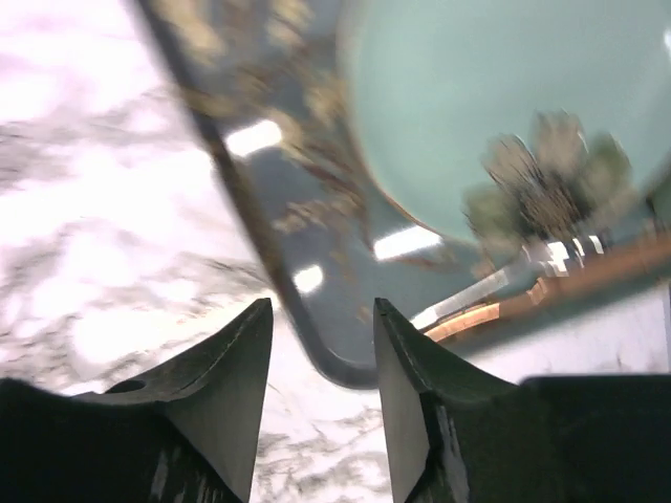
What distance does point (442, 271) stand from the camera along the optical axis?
0.281m

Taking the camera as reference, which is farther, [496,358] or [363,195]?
[496,358]

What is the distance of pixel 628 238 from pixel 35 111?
0.394 meters

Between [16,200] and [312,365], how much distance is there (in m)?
0.233

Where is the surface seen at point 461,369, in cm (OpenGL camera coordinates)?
(2.5, -2.4, -8.4)

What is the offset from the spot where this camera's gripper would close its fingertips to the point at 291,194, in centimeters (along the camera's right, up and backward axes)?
(-2.4, 5.8, -11.8)

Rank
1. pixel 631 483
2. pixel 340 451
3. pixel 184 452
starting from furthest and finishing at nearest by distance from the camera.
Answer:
pixel 340 451 > pixel 184 452 > pixel 631 483

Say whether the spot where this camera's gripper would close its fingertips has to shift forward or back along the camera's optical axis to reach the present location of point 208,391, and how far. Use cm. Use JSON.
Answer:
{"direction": "back", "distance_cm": 7.1}

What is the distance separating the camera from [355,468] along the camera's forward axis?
335mm

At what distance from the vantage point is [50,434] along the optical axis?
0.136 feet

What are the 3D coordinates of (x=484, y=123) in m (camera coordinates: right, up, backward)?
(0.087, 0.078, -0.244)

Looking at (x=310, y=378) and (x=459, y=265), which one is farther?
(x=310, y=378)

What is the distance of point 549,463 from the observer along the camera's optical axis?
0.034 m

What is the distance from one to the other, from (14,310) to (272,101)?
241 mm

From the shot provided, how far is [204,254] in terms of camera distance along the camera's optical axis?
0.284 metres

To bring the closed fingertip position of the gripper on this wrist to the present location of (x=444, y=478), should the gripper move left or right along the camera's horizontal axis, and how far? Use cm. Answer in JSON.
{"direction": "right", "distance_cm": 2.2}

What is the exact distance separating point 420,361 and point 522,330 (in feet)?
0.780

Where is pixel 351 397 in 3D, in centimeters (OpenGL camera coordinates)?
(1.0, -11.1, -31.6)

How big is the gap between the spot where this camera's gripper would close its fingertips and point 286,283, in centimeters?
14.0

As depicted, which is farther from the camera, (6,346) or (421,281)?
(6,346)

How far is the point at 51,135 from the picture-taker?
261mm

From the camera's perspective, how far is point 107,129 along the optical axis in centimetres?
26.0

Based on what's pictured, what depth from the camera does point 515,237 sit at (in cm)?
26.4

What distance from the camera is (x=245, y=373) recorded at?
0.109 metres

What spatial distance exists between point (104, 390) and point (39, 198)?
149 millimetres

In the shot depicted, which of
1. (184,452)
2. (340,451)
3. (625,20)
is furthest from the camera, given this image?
(340,451)

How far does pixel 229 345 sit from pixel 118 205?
0.719 ft
